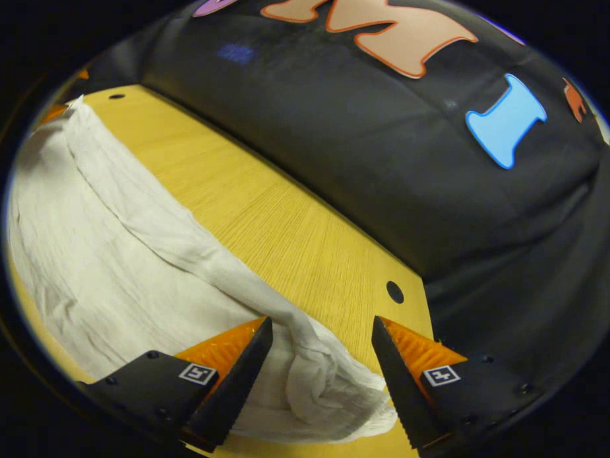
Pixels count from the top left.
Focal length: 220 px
Checking: how far is the spot at pixel [196, 235] from my camera right now (centimetres)? Leave out the unit.
18.2
Tell me which of the spot at pixel [282, 111] and the spot at pixel [430, 262] is more distant from the lens.
spot at pixel [430, 262]
What's the depth to the spot at pixel [380, 297] (centimetres)? Leave out the unit.
32.2
Checking: how far is the spot at pixel [295, 115] from my camera right now (centimetres)? Leave out the unit.
33.5
How far does the spot at pixel [220, 98] lie from the point of view of this shot (centimetres)? Leave out the unit.
34.2
